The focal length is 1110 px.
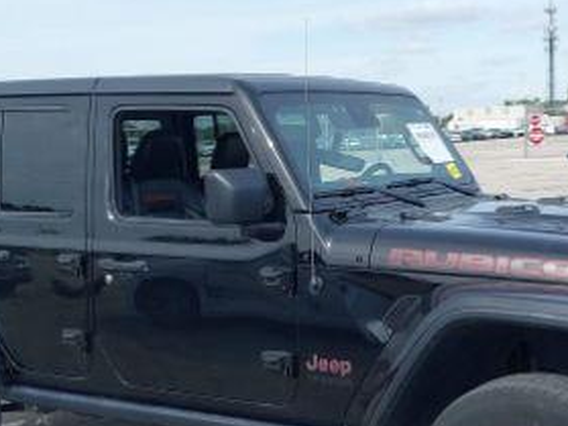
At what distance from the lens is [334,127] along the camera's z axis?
464 cm

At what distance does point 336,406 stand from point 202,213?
3.18ft

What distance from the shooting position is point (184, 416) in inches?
178

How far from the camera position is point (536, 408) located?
353cm

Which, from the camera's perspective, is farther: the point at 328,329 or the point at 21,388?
the point at 21,388

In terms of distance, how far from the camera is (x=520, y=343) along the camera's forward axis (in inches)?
157

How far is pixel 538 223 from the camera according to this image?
13.6 feet

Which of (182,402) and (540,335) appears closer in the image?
(540,335)

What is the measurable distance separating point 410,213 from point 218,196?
86 centimetres

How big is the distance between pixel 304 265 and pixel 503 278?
79cm

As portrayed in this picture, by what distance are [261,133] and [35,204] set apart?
121 centimetres

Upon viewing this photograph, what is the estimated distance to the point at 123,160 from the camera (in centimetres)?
471

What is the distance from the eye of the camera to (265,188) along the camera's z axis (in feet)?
13.5

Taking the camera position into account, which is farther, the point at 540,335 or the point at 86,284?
the point at 86,284

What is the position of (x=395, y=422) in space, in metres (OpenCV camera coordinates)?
(0.41, 0.76, 3.95)

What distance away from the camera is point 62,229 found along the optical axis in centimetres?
480

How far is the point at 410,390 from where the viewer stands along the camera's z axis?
3.87 meters

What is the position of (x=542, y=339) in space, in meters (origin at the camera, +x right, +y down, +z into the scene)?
(0.92, 0.45, 3.90)

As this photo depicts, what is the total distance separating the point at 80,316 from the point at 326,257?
128 cm

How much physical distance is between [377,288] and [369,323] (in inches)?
5.1

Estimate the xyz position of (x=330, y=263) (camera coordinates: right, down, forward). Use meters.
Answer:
(0.17, 0.19, 4.07)
